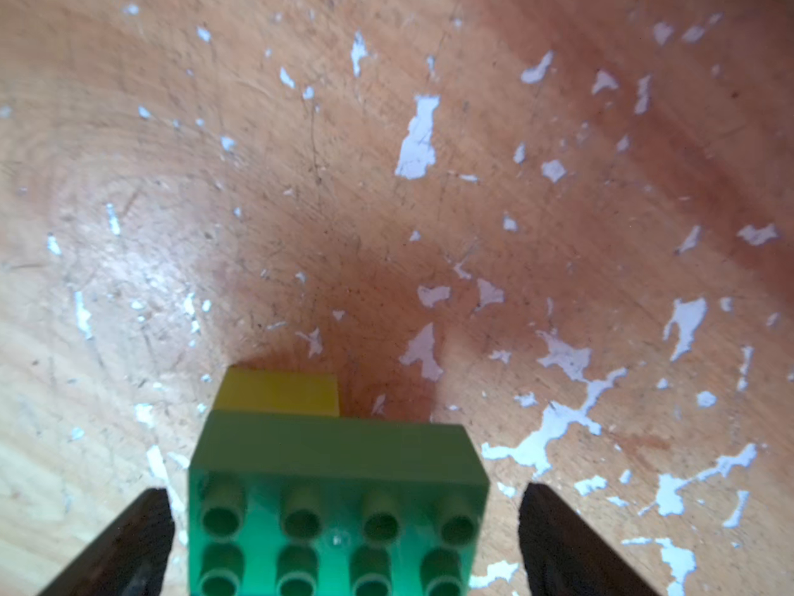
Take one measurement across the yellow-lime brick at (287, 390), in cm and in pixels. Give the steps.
Actual size ≈ 3.1 cm
Endpoints: (219, 387), (338, 393)
Apparent size = √((338 - 219)² + (393 - 387)²) = 119 px
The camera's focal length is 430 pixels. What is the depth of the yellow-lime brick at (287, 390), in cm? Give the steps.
Distance from the camera = focal length · actual size / apparent size = 430 · 3.1 / 119 = 11.2 cm
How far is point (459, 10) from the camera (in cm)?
10.3
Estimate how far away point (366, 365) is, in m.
0.124
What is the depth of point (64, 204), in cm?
10.8
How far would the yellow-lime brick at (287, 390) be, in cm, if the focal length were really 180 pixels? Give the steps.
Distance from the camera = focal length · actual size / apparent size = 180 · 3.1 / 119 = 4.7 cm
